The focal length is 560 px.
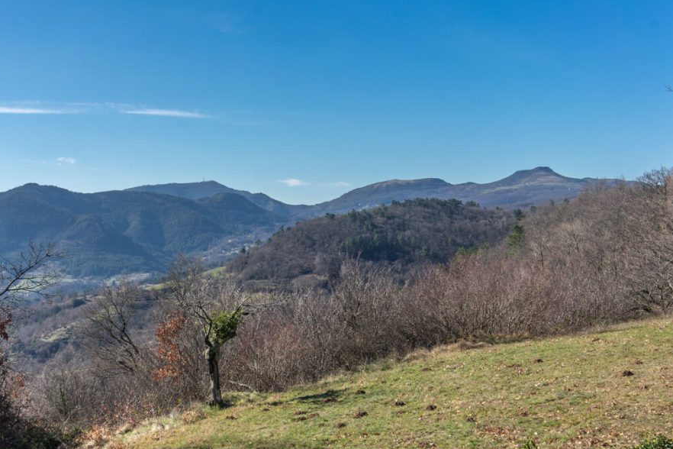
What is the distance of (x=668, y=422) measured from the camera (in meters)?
10.2

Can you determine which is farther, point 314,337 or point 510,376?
point 314,337

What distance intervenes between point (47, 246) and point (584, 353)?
1622 cm

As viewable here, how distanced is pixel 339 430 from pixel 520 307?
58.9 feet

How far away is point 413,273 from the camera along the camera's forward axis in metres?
48.4

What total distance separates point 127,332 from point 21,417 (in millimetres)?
23844

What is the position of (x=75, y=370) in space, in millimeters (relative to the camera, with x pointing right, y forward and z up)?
(-17722, 35292, -9917)

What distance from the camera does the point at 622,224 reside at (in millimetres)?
53519

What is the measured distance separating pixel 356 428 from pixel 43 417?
12277mm

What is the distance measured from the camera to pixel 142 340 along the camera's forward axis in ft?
125

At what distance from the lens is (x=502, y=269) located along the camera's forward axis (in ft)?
122

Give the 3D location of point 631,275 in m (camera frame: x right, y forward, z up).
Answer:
(19.53, 39.92, -3.68)

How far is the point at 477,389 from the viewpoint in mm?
14891

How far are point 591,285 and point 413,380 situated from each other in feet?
72.5

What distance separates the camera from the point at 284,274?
6604cm

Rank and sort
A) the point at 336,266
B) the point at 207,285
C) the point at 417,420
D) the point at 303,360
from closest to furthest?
the point at 417,420 → the point at 303,360 → the point at 207,285 → the point at 336,266

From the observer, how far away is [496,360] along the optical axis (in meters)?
18.9

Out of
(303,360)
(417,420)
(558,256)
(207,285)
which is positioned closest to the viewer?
(417,420)

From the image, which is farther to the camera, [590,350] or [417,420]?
[590,350]

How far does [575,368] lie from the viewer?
1591 centimetres

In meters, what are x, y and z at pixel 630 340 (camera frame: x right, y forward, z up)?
(9.59, 19.41, -3.94)

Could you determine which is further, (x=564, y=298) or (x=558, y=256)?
(x=558, y=256)

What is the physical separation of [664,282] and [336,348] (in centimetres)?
2169
